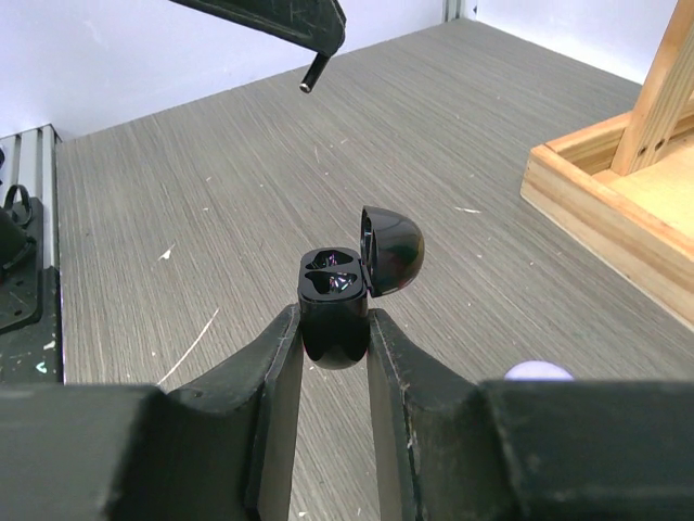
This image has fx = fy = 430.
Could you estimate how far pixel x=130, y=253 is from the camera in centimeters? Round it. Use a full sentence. From the lens, pixel x=130, y=253 is about 42 cm away.
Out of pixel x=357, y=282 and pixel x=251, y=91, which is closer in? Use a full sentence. Of pixel x=357, y=282 and pixel x=251, y=91, nearest the camera position is pixel x=357, y=282.
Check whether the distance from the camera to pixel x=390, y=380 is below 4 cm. no
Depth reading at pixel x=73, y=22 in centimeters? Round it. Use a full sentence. Pixel x=73, y=22 sits 56 cm from the camera.
